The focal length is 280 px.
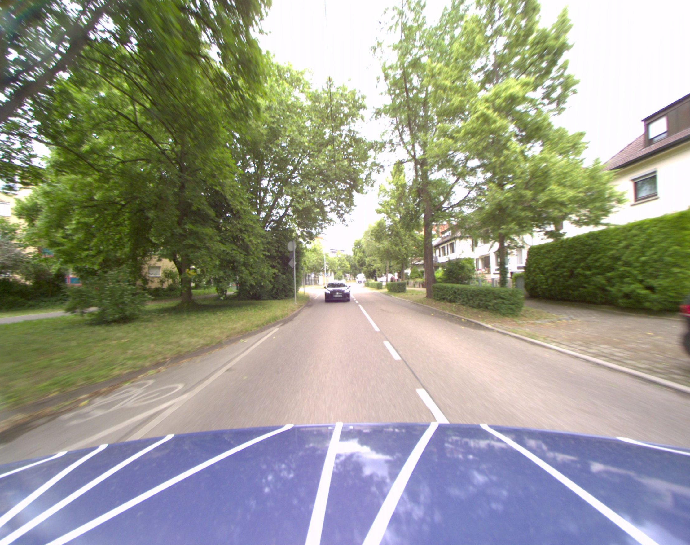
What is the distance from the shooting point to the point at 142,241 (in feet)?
44.0

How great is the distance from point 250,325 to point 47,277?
66.8ft

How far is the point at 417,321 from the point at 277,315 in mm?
5724

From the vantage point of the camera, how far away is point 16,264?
15.0 m

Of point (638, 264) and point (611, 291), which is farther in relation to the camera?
point (611, 291)

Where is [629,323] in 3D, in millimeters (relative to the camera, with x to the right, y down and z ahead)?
(8337, 1505, 8445)

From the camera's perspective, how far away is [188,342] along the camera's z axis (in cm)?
684

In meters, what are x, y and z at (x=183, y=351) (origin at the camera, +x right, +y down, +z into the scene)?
(-3.65, 1.78, 6.19)

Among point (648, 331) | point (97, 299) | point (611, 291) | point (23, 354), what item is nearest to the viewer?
point (23, 354)

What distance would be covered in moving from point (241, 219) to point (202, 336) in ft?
21.3

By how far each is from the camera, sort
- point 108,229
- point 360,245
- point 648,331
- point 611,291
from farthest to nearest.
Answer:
point 360,245 → point 108,229 → point 611,291 → point 648,331

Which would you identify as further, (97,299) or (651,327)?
(97,299)

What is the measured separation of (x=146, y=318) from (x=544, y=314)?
51.2 feet

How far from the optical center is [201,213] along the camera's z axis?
1229cm

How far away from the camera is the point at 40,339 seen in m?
7.30

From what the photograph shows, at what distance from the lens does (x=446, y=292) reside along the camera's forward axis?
1396cm

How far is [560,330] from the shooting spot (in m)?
7.96

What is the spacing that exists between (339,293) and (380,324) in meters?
9.55

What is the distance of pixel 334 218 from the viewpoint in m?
26.9

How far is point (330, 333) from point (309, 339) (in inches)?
36.7

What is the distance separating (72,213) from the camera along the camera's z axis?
9.77 metres

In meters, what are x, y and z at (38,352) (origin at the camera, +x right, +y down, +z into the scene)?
(-6.73, 1.76, 5.97)
